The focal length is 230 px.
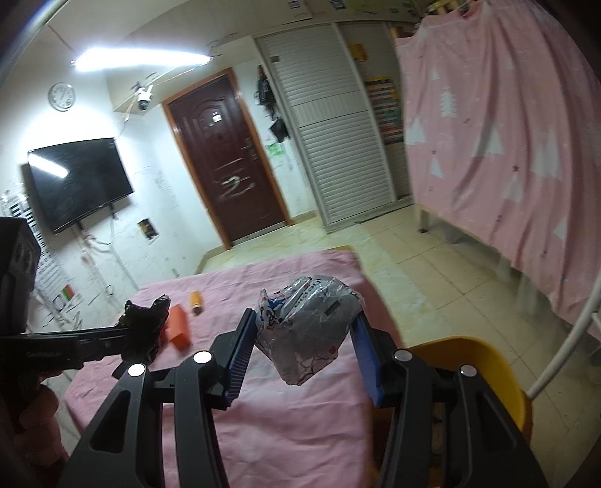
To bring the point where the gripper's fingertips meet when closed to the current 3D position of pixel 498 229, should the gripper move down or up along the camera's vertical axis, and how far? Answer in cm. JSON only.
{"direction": "up", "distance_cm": 17.0}

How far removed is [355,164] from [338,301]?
2.064 metres

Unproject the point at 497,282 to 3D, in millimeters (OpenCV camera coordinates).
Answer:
(1125, 147, 963)

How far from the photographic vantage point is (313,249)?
2052 millimetres

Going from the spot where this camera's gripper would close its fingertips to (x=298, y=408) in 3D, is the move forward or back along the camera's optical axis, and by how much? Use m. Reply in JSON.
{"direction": "forward", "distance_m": 0.030}

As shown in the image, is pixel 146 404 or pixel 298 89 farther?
pixel 298 89

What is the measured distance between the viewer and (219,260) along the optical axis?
8.415ft

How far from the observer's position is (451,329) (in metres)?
0.897

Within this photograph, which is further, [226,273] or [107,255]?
[107,255]

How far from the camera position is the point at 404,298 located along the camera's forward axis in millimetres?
1196

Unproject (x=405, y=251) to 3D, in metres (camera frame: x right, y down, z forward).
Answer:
(0.747, -0.037, 1.556)

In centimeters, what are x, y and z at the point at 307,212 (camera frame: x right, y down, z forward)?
(7.1, -52.6, 272.1)

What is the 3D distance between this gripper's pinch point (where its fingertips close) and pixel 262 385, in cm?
11.6

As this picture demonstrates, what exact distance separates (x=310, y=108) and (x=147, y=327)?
200.7 cm

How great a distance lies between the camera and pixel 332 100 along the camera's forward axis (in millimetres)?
1640

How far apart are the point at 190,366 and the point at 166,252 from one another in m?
2.212

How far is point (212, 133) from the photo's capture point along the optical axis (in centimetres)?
218.2

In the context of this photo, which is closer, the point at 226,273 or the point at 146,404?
the point at 146,404

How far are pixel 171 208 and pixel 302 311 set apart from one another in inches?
102.98

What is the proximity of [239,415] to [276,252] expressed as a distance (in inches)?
82.60

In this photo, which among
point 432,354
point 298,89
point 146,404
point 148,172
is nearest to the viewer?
point 146,404

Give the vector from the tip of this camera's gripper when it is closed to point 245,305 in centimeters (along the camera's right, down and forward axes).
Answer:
(-8.2, 3.4, 19.3)

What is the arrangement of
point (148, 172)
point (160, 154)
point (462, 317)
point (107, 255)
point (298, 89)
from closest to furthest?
point (462, 317)
point (107, 255)
point (298, 89)
point (148, 172)
point (160, 154)

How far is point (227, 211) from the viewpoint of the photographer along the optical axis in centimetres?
261.3

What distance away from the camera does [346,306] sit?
0.353 feet

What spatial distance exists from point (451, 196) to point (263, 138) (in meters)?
1.957

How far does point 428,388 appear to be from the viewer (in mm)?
58
